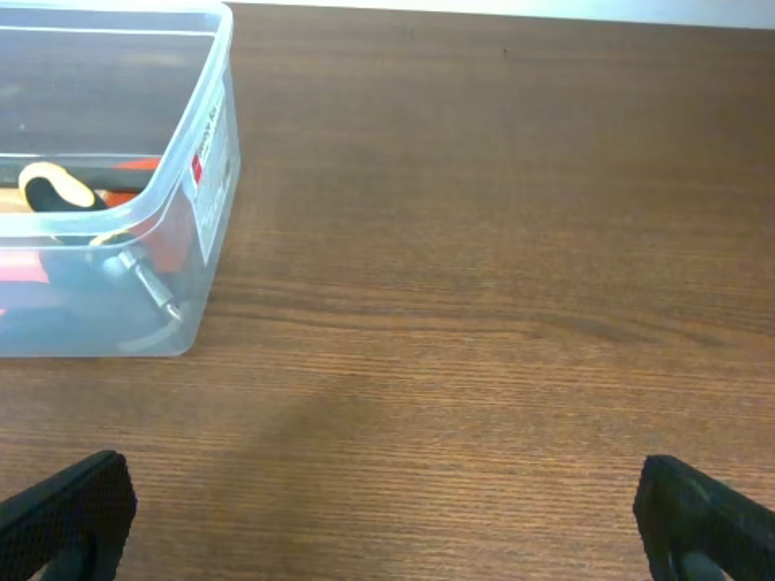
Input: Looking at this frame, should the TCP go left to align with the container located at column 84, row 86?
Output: Yes
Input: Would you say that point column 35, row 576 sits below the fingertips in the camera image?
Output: Yes.
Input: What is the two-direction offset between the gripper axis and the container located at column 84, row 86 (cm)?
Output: It's 18.0 cm to the left and 5.2 cm up in the gripper's frame.
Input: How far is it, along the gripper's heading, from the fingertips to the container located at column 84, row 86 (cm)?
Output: Looks like 26.1 cm.
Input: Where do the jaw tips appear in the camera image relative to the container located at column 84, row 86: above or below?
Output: In the camera image, the jaw tips are below the container located at column 84, row 86.
